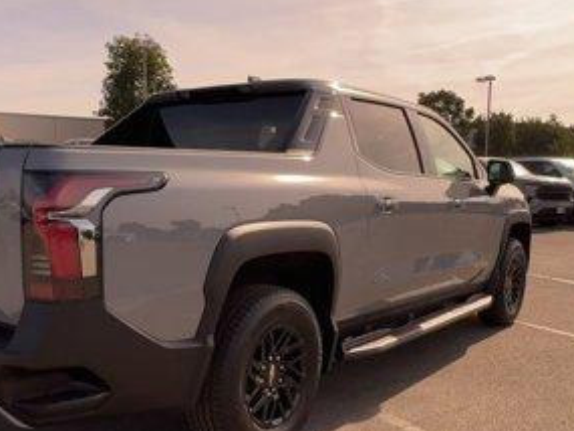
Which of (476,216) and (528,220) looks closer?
(476,216)

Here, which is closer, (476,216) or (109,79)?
(476,216)

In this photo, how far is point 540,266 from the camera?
410 inches

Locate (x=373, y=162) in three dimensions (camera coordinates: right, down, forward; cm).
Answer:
(50, -31, 424)

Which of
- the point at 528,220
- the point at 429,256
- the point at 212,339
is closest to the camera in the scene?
the point at 212,339

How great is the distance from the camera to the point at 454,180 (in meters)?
5.15

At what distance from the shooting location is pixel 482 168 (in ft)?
19.8

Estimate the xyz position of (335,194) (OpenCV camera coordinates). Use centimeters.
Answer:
(25, -11, 374)

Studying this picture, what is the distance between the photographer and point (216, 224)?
2.96 m

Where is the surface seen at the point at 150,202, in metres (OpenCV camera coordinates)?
(-0.52, -0.05, 2.69)

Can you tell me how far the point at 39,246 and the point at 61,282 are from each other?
0.15 meters

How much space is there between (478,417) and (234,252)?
78.8 inches

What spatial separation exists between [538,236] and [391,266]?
38.6 feet

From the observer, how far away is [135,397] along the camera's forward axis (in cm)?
274

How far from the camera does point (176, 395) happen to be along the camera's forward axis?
9.44 ft

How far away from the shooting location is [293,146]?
3.72 meters

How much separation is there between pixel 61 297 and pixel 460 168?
378 cm

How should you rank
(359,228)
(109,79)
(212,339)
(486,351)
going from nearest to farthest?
1. (212,339)
2. (359,228)
3. (486,351)
4. (109,79)

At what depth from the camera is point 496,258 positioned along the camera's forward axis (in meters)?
5.99

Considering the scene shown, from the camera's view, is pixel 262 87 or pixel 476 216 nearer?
pixel 262 87

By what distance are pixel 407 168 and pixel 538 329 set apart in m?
2.63

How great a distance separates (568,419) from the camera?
4122 millimetres

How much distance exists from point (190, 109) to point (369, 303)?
1.67 metres
